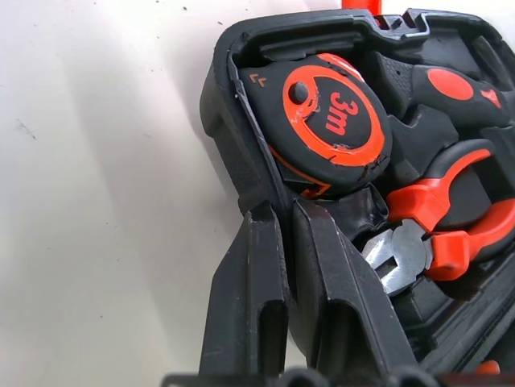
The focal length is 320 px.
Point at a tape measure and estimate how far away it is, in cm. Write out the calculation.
Pixel: (323, 121)
Endpoints: (295, 61), (355, 188)
Apparent size = √((355 - 295)² + (188 - 61)²) = 140 px
Physical size ≈ 5.1 cm
Depth = focal length · physical size / apparent size = 320 · 5.1 / 140 = 11.7 cm
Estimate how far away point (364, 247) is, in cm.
11.3
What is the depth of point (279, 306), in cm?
6.0
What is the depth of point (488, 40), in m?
0.197
